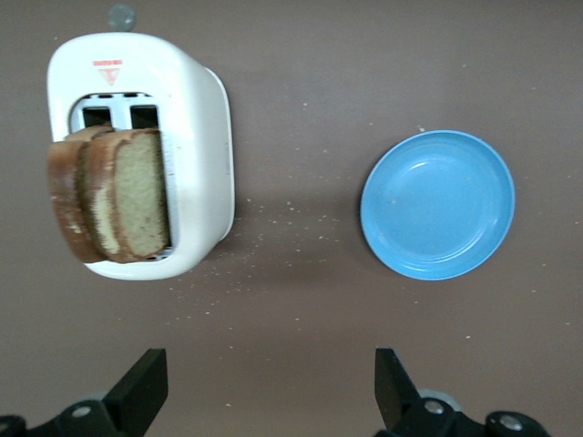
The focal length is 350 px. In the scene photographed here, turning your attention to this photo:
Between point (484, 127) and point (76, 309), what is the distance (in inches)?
24.59

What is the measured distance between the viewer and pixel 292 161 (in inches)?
18.45

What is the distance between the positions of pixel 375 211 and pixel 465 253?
0.14 meters

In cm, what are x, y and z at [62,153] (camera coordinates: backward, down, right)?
(-24.8, -4.9, -16.5)

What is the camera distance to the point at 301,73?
1.460 ft

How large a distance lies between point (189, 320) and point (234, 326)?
0.217ft

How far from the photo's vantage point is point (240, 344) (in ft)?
1.73

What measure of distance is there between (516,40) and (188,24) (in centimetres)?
40.9

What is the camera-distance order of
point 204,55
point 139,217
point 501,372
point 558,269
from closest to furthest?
point 139,217
point 204,55
point 558,269
point 501,372

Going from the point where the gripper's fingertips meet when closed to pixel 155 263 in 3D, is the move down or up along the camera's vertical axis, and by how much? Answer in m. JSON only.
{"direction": "up", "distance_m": 0.024}

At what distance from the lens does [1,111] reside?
1.495 feet

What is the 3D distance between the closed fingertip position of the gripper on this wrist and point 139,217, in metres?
0.18

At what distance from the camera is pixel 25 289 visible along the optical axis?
507 millimetres

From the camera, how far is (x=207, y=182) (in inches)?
13.09

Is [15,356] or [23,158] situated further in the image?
[15,356]

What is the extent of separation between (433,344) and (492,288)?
12.0 cm

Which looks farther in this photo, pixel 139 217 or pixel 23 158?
pixel 23 158

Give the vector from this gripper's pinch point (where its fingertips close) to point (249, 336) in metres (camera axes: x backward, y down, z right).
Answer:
(-0.360, 0.107, -0.057)

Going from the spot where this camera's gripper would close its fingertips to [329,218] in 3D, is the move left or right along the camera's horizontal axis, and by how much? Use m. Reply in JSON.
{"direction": "right", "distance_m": 0.058}

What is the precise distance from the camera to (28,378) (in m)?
0.54

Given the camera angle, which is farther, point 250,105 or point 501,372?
point 501,372

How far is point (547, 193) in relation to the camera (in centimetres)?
47.8

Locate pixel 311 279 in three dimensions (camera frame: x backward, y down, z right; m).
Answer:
(-0.505, 0.082, 0.025)

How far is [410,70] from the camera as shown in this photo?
0.44m

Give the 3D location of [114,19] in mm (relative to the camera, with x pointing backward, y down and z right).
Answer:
(-306, -178, -158)

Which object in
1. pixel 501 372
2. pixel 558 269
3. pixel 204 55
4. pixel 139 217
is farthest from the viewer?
pixel 501 372

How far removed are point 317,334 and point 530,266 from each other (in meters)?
0.32
